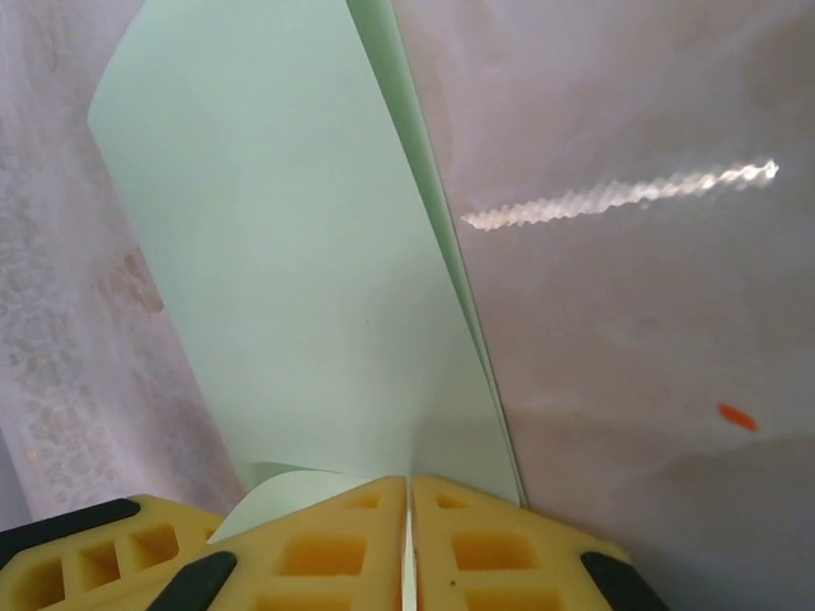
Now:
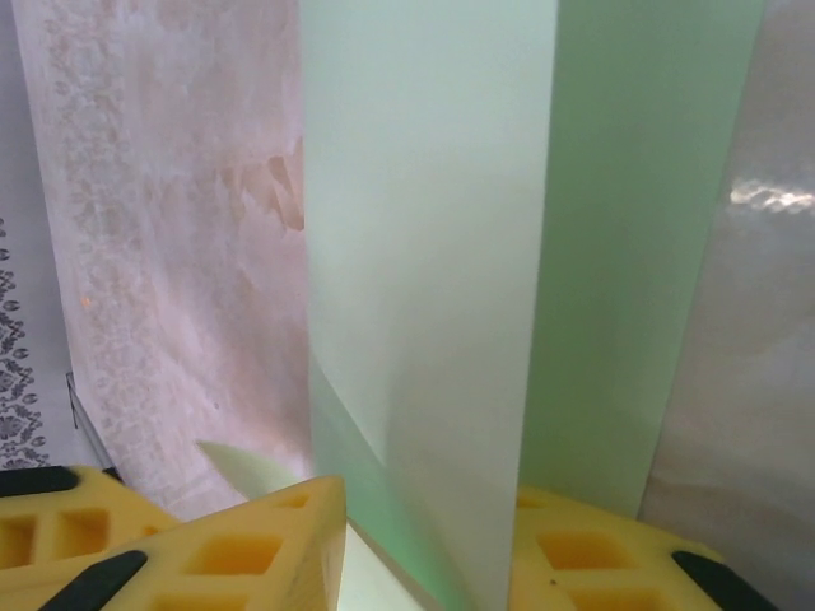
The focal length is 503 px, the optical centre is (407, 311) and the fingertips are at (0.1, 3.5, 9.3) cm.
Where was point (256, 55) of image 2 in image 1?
[92, 174]
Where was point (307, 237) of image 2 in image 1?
[168, 313]
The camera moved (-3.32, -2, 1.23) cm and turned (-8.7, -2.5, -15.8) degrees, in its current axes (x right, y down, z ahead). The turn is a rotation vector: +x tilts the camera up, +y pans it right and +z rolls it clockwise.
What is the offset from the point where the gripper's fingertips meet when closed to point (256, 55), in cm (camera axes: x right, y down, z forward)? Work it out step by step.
In image 1: (92, 174)
Lens distortion: small
Without the rotation = (92, 174) rotated by (8.7, 2.5, 15.8) degrees = (163, 10)
Shift in x = 163 - 256 = -93 px
Pixels from centre = 163 - 407 = -244 px
Depth = (focal length * move right - pixels from centre * move ahead) / shift = (503 * (-3.32) - (-244) * 1.23) / (-93) = (-1669.96 - (-300.12)) / (-93) = -1369.84 / (-93) = 14.7 cm
Right of the camera = (x - centre x) * depth / focal length = (256 - 407) * 14.7 / 503 = -4.4 cm
Down from the camera = (y - centre y) * depth / focal length = (55 - 311) * 14.7 / 503 = -7.5 cm
From the fingertips = (right, down, depth) - fingertips = (-4.4, -7.5, 14.7) - (0.1, 3.5, 9.3) = (-4.5, -11.0, 5.4) cm
Between the fingers? no
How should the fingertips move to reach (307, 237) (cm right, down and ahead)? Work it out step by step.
In image 1: (168, 313)
Lens distortion: small
Without the rotation = (168, 313) rotated by (8.7, 2.5, 15.8) degrees = (208, 175)
Shift in x = 208 - 307 = -99 px
Pixels from centre = 208 - 407 = -199 px
Depth = (focal length * move right - pixels from centre * move ahead) / shift = (503 * (-3.32) - (-199) * 1.23) / (-99) = (-1669.96 - (-244.77)) / (-99) = -1425.19 / (-99) = 14.4 cm
Right of the camera = (x - centre x) * depth / focal length = (307 - 407) * 14.4 / 503 = -2.9 cm
Down from the camera = (y - centre y) * depth / focal length = (237 - 311) * 14.4 / 503 = -2.1 cm
From the fingertips = (right, down, depth) - fingertips = (-2.9, -2.1, 14.4) - (0.1, 3.5, 9.3) = (-3.0, -5.6, 5.1) cm
Between the fingers? no
